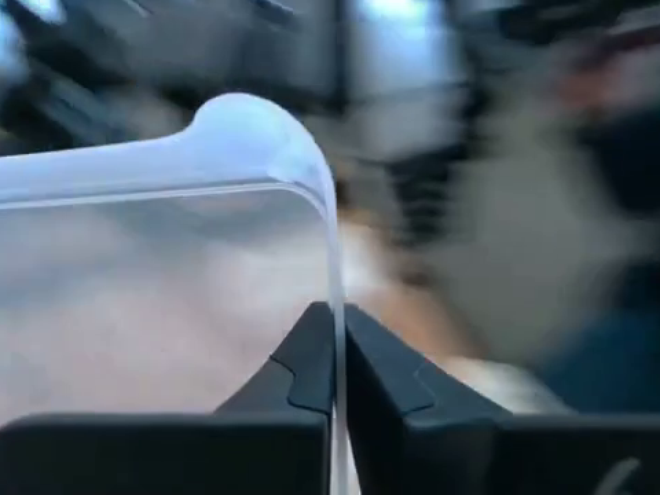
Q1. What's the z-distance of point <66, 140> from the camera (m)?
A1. 0.411 m

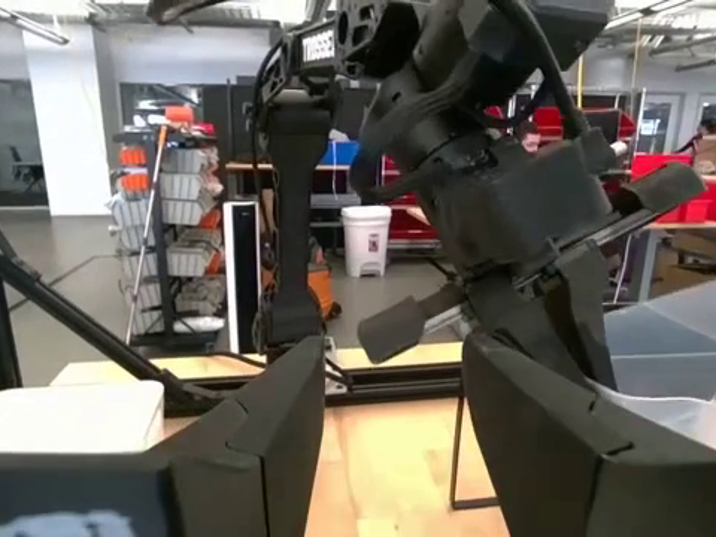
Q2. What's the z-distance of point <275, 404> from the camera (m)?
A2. 0.070 m

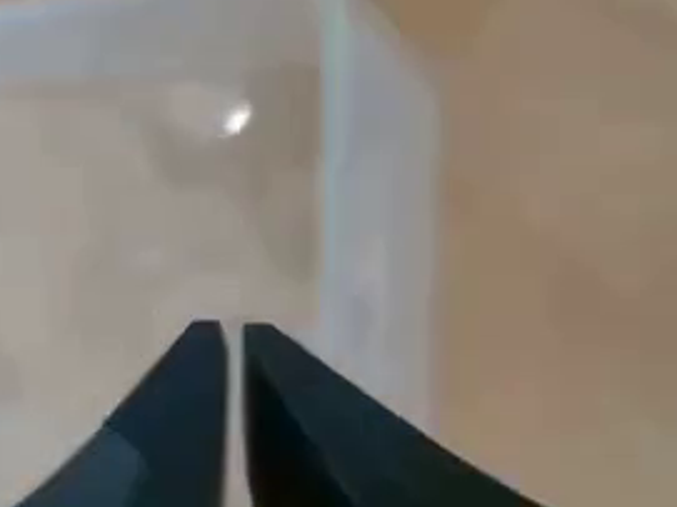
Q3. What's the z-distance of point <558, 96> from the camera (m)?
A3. 0.196 m

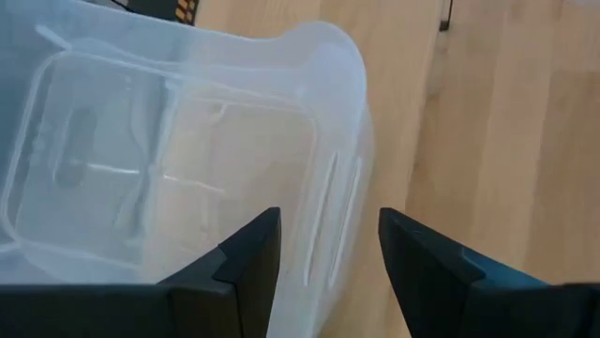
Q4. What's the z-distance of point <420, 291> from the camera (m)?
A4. 0.076 m

